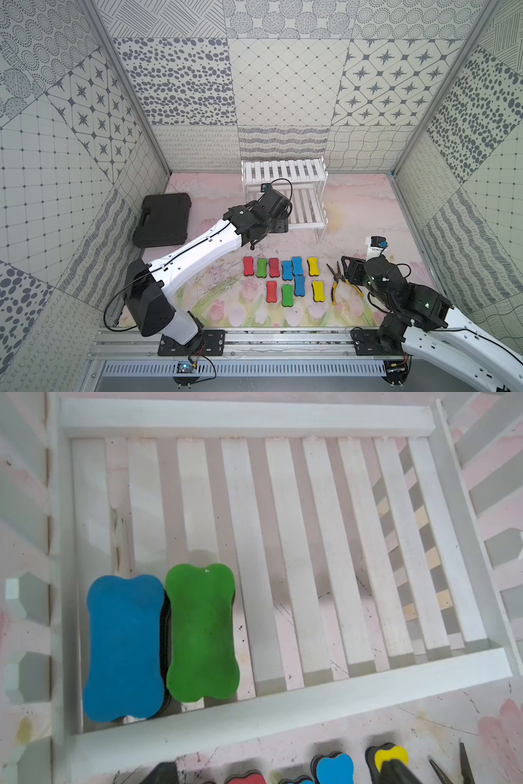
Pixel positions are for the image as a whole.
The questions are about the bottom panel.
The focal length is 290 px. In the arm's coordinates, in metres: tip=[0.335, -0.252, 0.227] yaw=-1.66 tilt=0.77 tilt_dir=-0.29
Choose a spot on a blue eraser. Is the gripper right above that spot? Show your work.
Blue eraser: at (123, 648)
Going straight down, the gripper lands at: (238, 727)
Error right in the picture ≈ -0.071 m
Error up in the picture ≈ 0.048 m
Picture right, in the arm's axes = (cos(yaw), sin(yaw)) = (cos(-1.66), sin(-1.66)) = (-0.089, -0.996)
Picture up, in the arm's axes = (-sin(yaw), cos(yaw)) = (0.996, -0.089)
Move = error right * picture right + error up * picture up = -0.071 * (-0.089, -0.996) + 0.048 * (0.996, -0.089) = (0.054, 0.066) m
Target = tip + move = (0.335, -0.252) + (0.054, 0.066) = (0.389, -0.186) m
Distance to move = sqrt(0.054^2 + 0.066^2) = 0.085 m
Lined up (within 0.02 m)? 0.085 >= 0.02, so no
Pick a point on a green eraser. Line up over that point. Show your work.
Green eraser: at (201, 631)
Going straight down, the gripper lands at: (238, 727)
Error right in the picture ≈ -0.032 m
Error up in the picture ≈ 0.056 m
Picture right, in the arm's axes = (cos(yaw), sin(yaw)) = (cos(-1.66), sin(-1.66)) = (-0.089, -0.996)
Picture up, in the arm's axes = (-sin(yaw), cos(yaw)) = (0.996, -0.089)
Move = error right * picture right + error up * picture up = -0.032 * (-0.089, -0.996) + 0.056 * (0.996, -0.089) = (0.059, 0.027) m
Target = tip + move = (0.335, -0.252) + (0.059, 0.027) = (0.394, -0.225) m
Distance to move = sqrt(0.059^2 + 0.027^2) = 0.065 m
Lined up before the move (within 0.02 m)? 0.065 >= 0.02, so no
